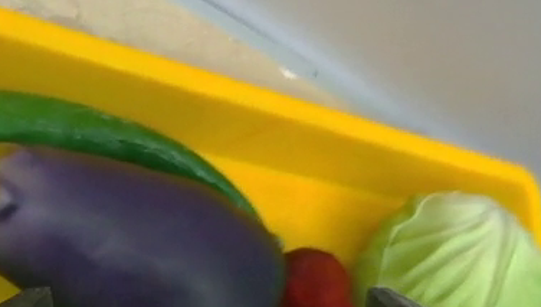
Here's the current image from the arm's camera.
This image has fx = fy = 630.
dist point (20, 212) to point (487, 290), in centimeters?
20.7

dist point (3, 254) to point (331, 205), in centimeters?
20.0

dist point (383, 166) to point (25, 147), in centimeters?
19.3

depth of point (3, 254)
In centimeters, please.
20.0

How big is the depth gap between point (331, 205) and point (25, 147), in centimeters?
14.7

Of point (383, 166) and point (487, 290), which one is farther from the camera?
point (383, 166)

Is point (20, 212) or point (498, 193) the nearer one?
point (20, 212)

